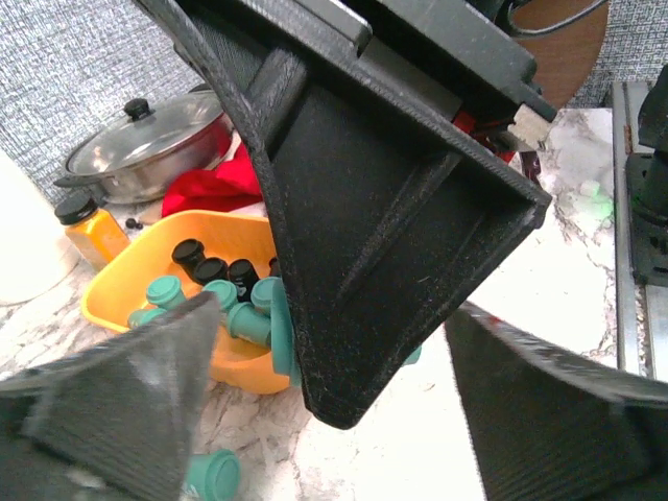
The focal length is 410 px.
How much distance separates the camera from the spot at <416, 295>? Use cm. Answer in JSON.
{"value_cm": 10.6}
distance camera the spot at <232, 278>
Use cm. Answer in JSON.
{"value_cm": 40.4}
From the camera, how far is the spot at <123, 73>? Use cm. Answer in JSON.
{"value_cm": 73.3}
